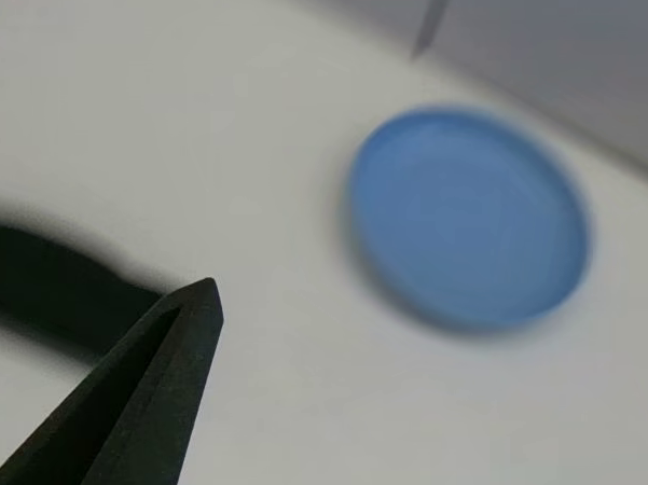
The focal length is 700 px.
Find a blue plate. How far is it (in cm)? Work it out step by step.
Location: (470, 220)
Edge pixels: (355, 156), (575, 288)
Size in pixels = sqrt((575 - 355)^2 + (288 - 156)^2) = 257 px
True size: about 19.9 cm
Distance from the camera = focal length * true size / size in pixels = 700 * 19.9 / 257 = 54.2 cm
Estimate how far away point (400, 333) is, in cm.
51.0
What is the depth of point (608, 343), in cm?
56.6
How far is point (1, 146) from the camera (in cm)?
47.1
